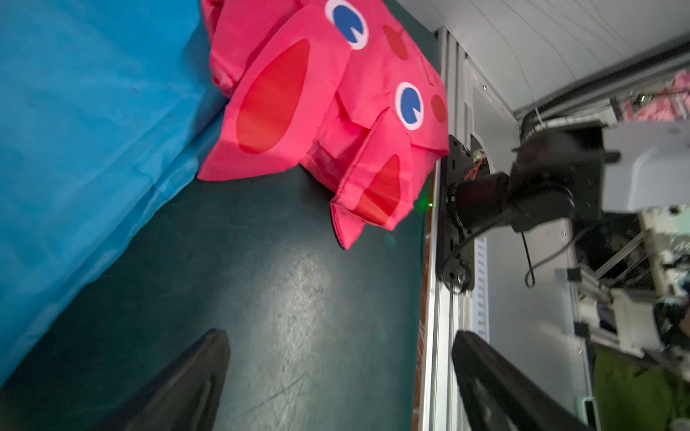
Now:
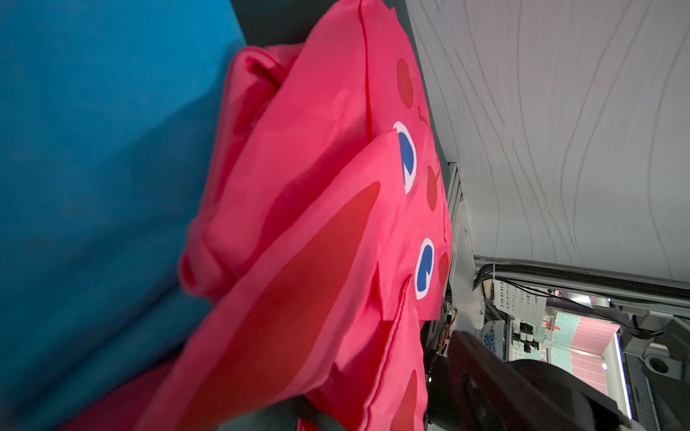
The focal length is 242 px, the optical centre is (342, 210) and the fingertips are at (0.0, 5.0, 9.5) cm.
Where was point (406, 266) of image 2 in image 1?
[382, 100]
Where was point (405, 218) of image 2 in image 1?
[365, 65]
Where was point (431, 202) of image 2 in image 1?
[399, 53]
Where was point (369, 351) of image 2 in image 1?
[354, 146]
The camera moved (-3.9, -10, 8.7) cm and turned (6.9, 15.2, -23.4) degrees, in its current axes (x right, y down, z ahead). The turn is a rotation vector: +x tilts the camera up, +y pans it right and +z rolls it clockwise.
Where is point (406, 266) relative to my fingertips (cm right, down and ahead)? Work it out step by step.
Same point in image 1: (382, 100)
Lens distortion: small, but non-square pixels can throw off triangulation
Depth by eye ≈ 17.4 cm
Right of the camera ≈ 4.7 cm
Down from the camera ≈ 3.8 cm
Offset = (right, down, depth) - fingertips = (4.7, 3.8, 17.4) - (0.0, 5.0, 9.5) = (4.7, -1.2, 7.9) cm
Would the fingertips close on that exact spot? no
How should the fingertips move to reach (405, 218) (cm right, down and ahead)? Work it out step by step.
Same point in image 1: (365, 65)
Lens distortion: small, but non-square pixels can throw off triangulation
Depth by eye ≈ 17.0 cm
Right of the camera = (x - centre x) · depth / focal length = (405 - 342) · 17.0 / 242 = 4.4 cm
Down from the camera = (y - centre y) · depth / focal length = (218 - 210) · 17.0 / 242 = 0.6 cm
Offset = (right, down, depth) - fingertips = (4.4, 0.6, 17.0) - (0.0, 5.0, 9.5) = (4.4, -4.4, 7.5) cm
Would the fingertips close on that exact spot? no
